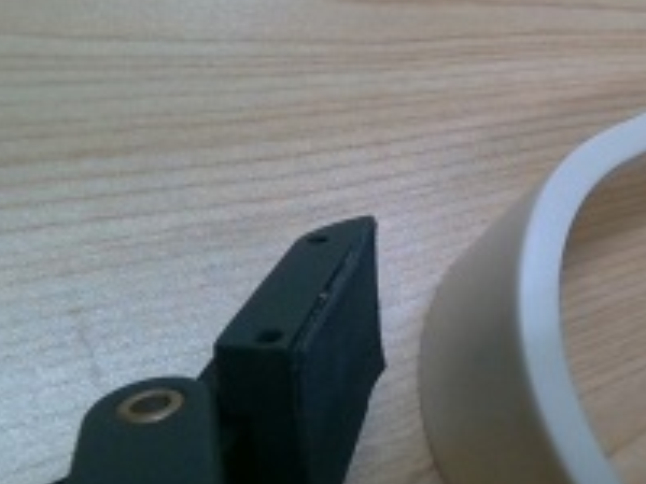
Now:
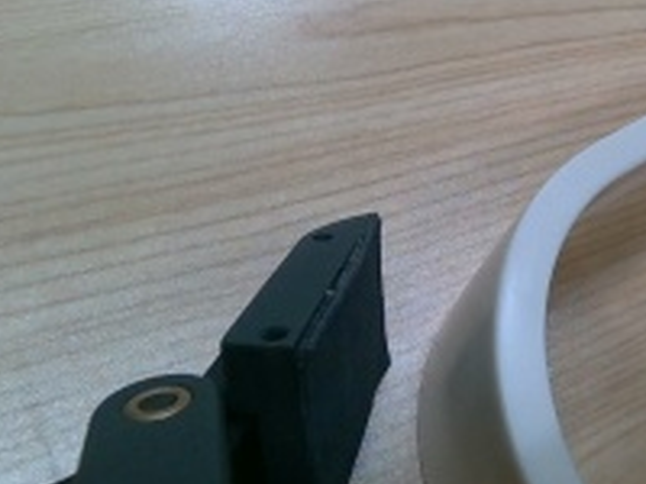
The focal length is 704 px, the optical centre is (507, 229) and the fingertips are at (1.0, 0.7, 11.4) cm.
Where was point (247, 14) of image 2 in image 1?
out of view
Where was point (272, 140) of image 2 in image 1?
[301, 91]
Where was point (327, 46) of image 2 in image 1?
[354, 10]
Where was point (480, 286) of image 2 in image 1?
[490, 251]
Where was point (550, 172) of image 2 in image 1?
[557, 153]
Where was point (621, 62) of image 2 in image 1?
[615, 59]
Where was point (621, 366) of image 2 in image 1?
[596, 330]
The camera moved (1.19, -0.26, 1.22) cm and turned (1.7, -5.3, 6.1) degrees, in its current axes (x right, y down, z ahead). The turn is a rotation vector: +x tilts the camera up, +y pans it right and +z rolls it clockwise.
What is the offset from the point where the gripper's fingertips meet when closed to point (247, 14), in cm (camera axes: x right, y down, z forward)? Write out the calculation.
In image 1: out of view, so can't triangulate
Depth: about 13.0 cm
Right of the camera = (x - centre x) * depth / focal length = (247 - 507) * 13.0 / 704 = -4.8 cm
Down from the camera = (y - centre y) * depth / focal length = (14 - 229) * 13.0 / 704 = -4.0 cm
Offset = (right, down, depth) - fingertips = (-4.8, -4.0, 13.0) - (1.0, 0.7, 11.4) = (-5.8, -4.7, 1.6) cm
Would closing now pinch that exact spot? no
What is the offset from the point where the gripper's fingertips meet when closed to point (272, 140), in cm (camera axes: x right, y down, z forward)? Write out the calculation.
In image 1: (301, 91)
Lens distortion: small
Without the rotation = (301, 91) rotated by (-1.7, 5.3, -6.1) degrees = (359, 134)
Disparity in x = 359 - 272 = 87 px
Pixels from centre = 359 - 507 = -148 px
Depth = (focal length * move right - pixels from centre * move ahead) / disparity = (704 * 1.19 - (-148) * 1.22) / 87 = (837.76 - (-180.56)) / 87 = 1018.32 / 87 = 11.7 cm
Right of the camera = (x - centre x) * depth / focal length = (272 - 507) * 11.7 / 704 = -3.9 cm
Down from the camera = (y - centre y) * depth / focal length = (140 - 229) * 11.7 / 704 = -1.5 cm
Offset = (right, down, depth) - fingertips = (-3.9, -1.5, 11.7) - (1.0, 0.7, 11.4) = (-4.9, -2.2, 0.3) cm
Would closing now pinch that exact spot? no
